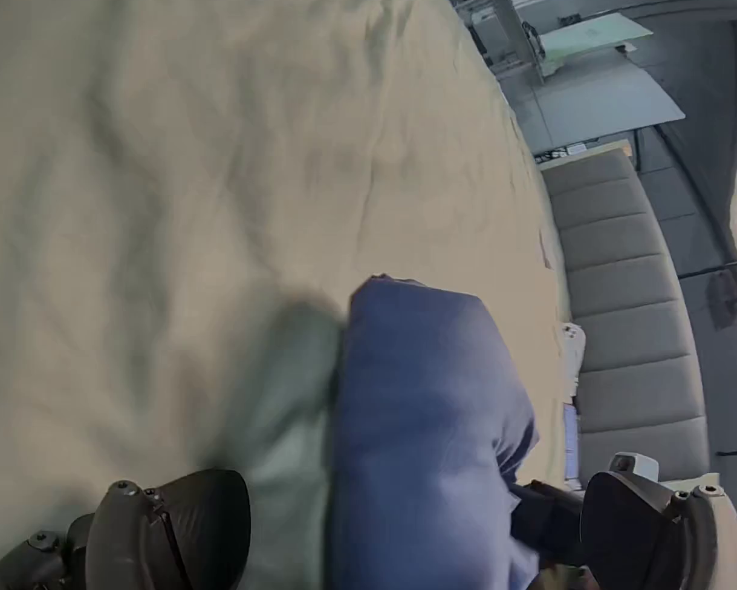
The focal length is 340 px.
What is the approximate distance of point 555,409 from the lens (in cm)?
54.0

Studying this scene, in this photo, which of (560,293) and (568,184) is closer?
(560,293)

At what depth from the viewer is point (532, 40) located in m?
2.399

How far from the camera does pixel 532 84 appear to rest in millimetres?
3081

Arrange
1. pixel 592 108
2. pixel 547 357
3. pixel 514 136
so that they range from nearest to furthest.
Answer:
pixel 547 357 → pixel 514 136 → pixel 592 108

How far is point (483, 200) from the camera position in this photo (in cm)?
35.5

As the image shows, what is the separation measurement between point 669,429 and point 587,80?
3564 millimetres

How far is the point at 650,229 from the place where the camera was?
2.586ft

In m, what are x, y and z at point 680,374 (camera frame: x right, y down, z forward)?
(0.767, 0.193, 0.597)

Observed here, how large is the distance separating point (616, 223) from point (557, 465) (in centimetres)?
78.2

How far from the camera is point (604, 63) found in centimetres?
259.8

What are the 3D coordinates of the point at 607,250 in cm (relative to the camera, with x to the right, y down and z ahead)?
(70.7, -14.5, 85.7)

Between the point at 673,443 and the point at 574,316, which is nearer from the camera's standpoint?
the point at 673,443

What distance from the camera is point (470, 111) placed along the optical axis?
0.410m

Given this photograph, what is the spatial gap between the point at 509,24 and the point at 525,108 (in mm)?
905

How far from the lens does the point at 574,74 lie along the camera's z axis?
9.095ft

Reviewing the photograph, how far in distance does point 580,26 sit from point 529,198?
4.252 meters

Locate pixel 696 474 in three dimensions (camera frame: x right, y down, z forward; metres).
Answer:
(0.758, 0.423, 0.474)

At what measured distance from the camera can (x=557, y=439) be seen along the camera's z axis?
20.40 inches

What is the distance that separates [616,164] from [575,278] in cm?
49.0

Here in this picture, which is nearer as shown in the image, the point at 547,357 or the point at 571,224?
the point at 547,357

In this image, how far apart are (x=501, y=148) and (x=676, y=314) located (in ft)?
2.189

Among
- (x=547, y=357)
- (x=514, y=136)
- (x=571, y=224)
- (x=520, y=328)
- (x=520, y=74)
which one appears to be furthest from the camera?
(x=520, y=74)
